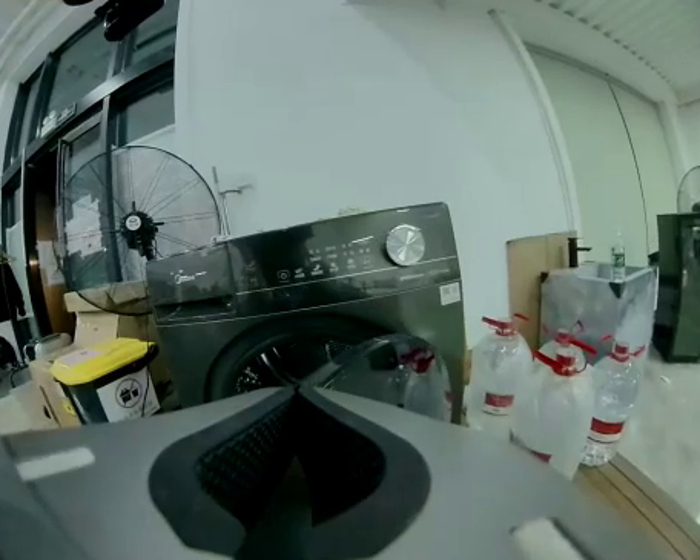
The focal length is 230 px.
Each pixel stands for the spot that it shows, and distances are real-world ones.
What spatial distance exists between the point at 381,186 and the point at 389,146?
0.219m

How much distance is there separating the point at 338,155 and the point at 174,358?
1.102 meters

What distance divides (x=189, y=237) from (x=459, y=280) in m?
1.138

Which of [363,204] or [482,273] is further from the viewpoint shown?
[482,273]

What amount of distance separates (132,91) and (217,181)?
5.261 ft

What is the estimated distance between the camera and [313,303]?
0.368m

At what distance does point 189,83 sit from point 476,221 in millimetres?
1843

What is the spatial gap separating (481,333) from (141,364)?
165.8 cm

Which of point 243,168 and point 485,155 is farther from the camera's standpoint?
point 485,155

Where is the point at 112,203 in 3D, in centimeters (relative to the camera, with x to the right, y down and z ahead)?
(-185.5, -62.9, 119.8)

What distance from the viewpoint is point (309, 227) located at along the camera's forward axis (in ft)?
1.173

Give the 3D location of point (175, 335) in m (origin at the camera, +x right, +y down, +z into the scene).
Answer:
(-0.331, 0.111, 0.362)

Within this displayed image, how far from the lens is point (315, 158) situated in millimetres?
1071

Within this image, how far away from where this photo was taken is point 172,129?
1216mm

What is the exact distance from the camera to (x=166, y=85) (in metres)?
1.199

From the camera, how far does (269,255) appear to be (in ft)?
1.159

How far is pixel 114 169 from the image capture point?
3.868 ft

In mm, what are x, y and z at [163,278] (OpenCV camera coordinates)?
(-352, -2, 352)

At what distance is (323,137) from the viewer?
106.0 centimetres

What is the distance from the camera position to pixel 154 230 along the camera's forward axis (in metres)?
0.803

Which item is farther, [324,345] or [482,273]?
[482,273]
